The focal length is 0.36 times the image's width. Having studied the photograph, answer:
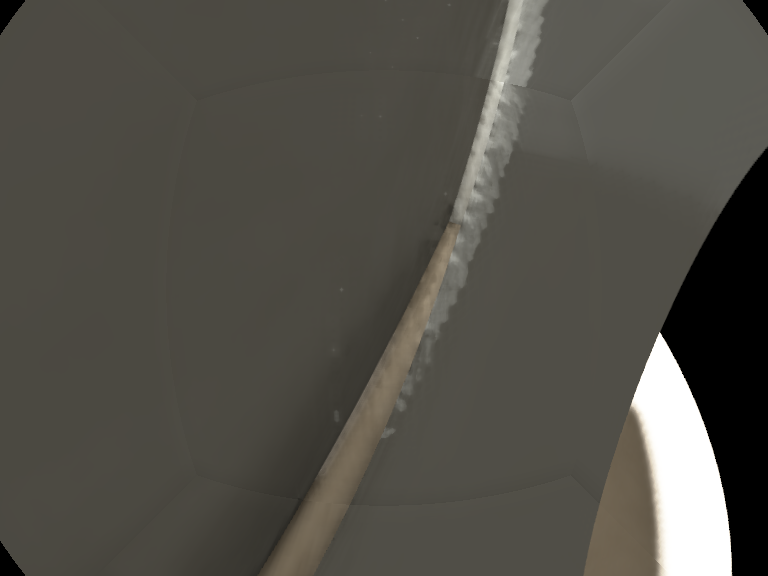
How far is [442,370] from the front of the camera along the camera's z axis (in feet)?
0.348

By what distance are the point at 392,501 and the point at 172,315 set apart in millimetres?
103

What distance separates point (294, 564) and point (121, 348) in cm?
63.6

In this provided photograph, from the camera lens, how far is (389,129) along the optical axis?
224mm

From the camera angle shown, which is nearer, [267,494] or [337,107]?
[337,107]

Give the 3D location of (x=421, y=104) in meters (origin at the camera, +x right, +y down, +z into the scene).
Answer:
(0.045, -0.221, 0.281)

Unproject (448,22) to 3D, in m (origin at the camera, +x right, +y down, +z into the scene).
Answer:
(0.084, -0.345, 0.235)

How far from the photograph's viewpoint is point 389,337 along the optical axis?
2.962ft

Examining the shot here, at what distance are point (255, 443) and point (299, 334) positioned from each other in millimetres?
102

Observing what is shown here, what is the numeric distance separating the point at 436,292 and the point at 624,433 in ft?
3.603

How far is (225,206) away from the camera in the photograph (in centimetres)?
9.4

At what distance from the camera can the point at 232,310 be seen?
0.398 feet

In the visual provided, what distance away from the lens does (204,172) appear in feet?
0.253

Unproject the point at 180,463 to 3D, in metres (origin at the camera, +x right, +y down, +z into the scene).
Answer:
(-0.110, 0.095, 0.100)

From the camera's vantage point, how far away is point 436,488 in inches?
1.60

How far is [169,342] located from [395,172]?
0.276 m

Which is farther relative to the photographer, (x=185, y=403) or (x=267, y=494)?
(x=267, y=494)

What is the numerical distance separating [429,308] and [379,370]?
41.6 cm

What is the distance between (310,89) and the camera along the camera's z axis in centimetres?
10.7

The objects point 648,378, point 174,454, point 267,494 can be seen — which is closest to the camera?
point 174,454

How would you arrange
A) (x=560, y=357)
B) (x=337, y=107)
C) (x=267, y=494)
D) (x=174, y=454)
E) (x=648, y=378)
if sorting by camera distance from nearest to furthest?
1. (x=560, y=357)
2. (x=174, y=454)
3. (x=337, y=107)
4. (x=267, y=494)
5. (x=648, y=378)

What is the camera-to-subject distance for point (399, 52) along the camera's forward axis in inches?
6.64

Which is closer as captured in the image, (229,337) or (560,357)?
(560,357)
